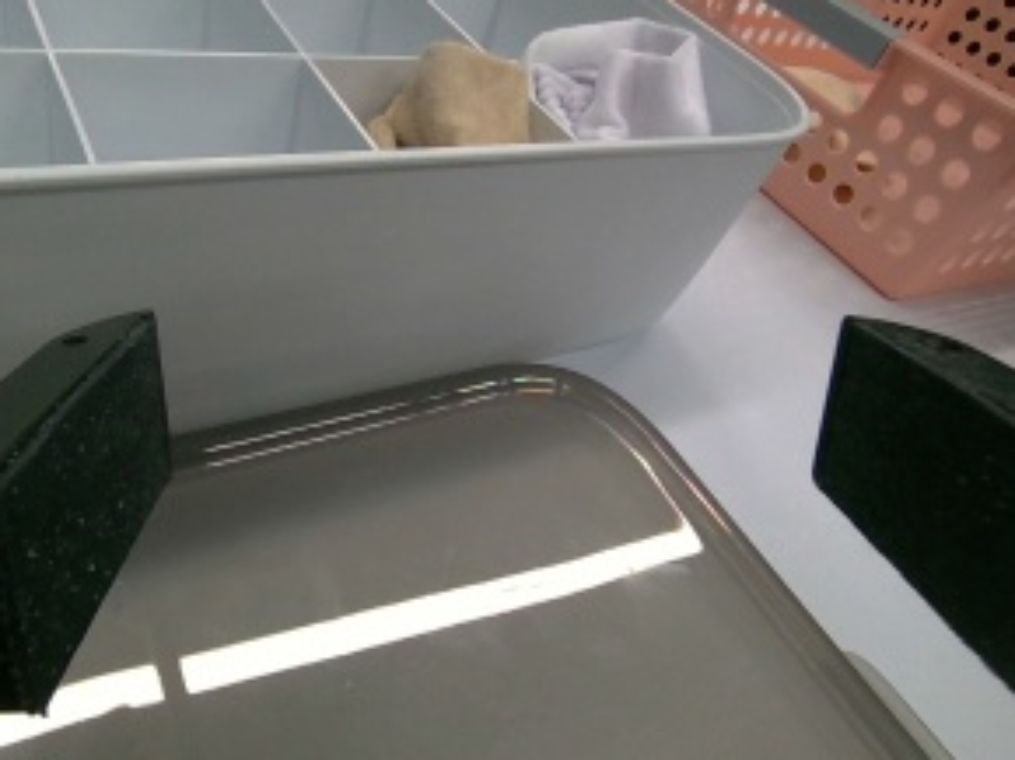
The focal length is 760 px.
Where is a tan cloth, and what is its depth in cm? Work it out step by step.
Location: (460, 106)
Edges: (395, 97), (525, 91)
Size in pixels = sqrt((525 - 395)^2 + (97 - 91)^2) = 130 px
Physical size ≈ 3.6 cm
Distance = focal length * physical size / size in pixels = 760 * 3.6 / 130 = 21.0 cm
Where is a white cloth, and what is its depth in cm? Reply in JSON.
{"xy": [614, 68], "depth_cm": 22.4}
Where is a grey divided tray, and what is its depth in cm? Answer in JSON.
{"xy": [22, 117], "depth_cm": 17.3}
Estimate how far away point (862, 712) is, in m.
0.162
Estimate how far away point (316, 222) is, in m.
0.135
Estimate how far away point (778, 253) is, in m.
0.310
